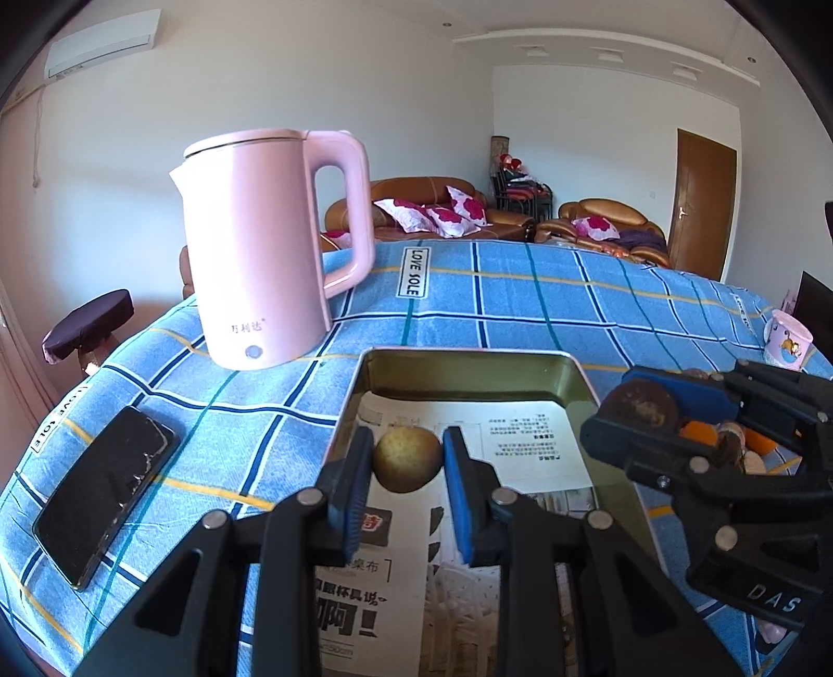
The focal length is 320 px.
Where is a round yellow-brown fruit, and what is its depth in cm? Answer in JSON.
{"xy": [406, 454], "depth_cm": 10.5}
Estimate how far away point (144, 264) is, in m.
1.42
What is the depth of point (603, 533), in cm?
5.8
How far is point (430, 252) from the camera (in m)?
0.41
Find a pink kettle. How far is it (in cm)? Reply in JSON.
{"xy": [247, 186], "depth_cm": 20.7}
